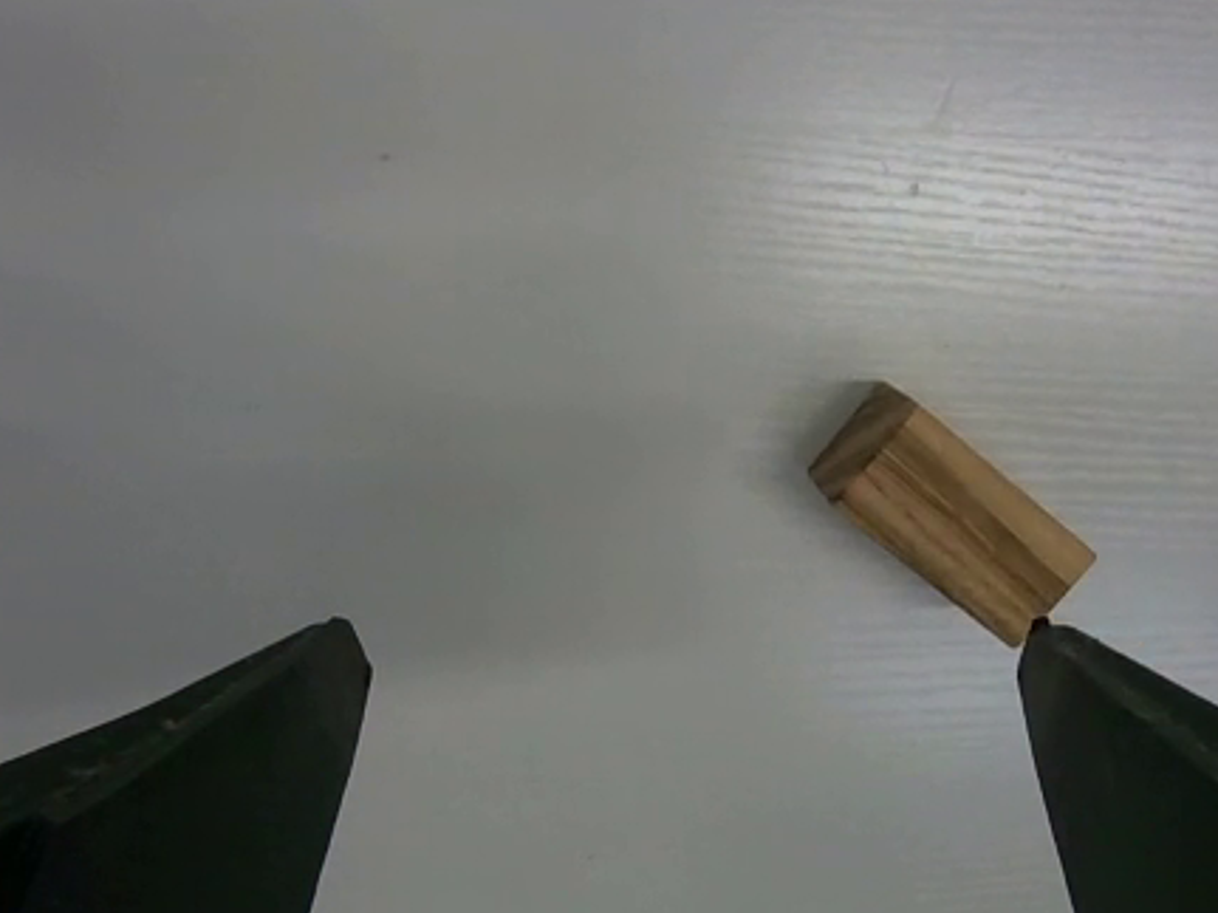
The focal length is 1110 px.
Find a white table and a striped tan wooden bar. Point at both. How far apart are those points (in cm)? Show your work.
White table: at (529, 252), depth: about 24.6 cm
Striped tan wooden bar: at (950, 513), depth: about 24.7 cm
Offset across the image: about 11.0 cm
Depth offset = 24.7 - 24.6 = 0.1 cm
Distance = sqrt(offset across the image^2 + depth offset^2) = sqrt(11.0^2 + 0.1^2) = 11.0 cm
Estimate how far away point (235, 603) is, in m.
0.26
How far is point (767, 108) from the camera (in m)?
0.24
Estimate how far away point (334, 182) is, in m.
0.24
